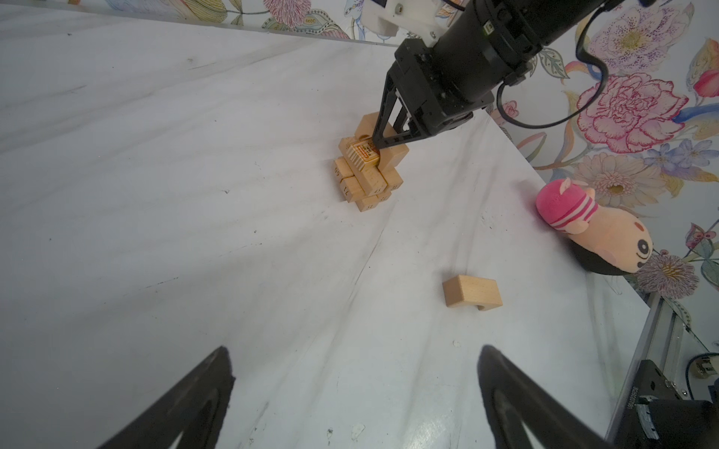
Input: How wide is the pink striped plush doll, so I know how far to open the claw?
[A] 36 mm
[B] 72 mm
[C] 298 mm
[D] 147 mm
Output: B
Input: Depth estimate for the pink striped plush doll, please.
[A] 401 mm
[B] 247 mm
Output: A
